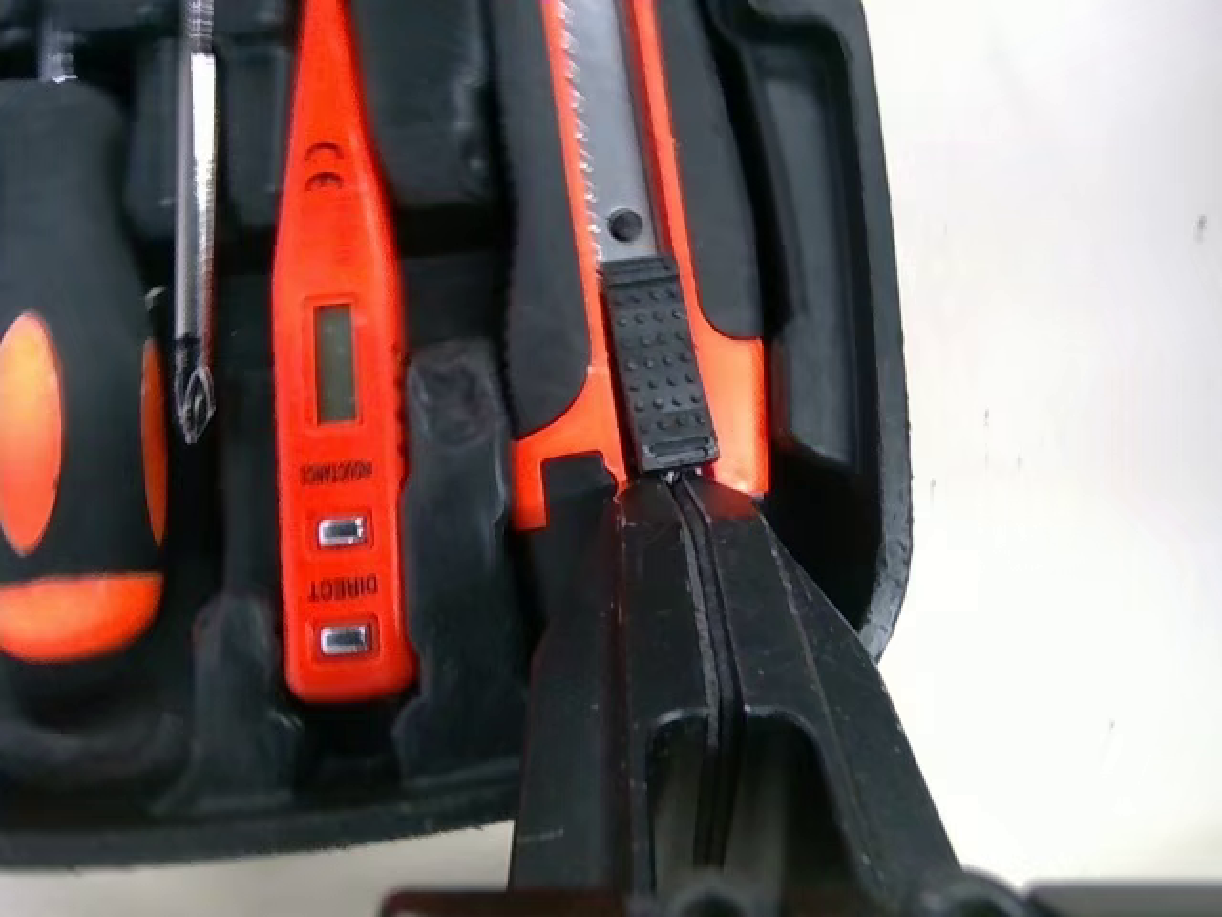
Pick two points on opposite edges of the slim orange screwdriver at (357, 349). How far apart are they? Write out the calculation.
Real size ≈ 1.6 cm
Endpoints: (275, 353), (403, 348)
Apparent size = √((403 - 275)² + (353 - 348)²) = 128 px
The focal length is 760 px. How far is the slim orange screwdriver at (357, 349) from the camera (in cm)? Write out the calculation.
Distance = focal length × real size / apparent size = 760 × 1.6 / 128 = 9.5 cm
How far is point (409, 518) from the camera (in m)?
0.095
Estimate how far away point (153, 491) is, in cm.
9.8
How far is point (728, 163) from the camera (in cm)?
10.5
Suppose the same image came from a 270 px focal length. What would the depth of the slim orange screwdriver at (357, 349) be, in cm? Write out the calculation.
Distance = focal length × real size / apparent size = 270 × 1.6 / 128 = 3.4 cm
